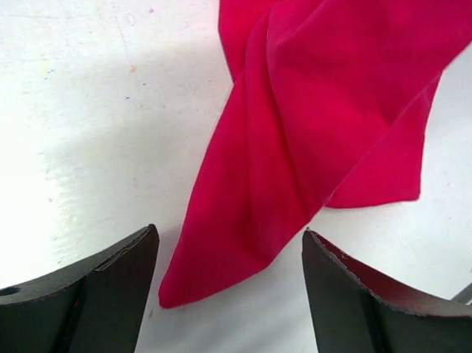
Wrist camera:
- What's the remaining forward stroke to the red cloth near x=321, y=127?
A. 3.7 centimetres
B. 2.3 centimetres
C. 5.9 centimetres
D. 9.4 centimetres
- C
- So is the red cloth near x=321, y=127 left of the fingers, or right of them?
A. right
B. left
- A
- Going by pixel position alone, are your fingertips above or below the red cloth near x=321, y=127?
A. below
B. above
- A
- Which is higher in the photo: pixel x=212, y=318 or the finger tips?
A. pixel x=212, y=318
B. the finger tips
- B
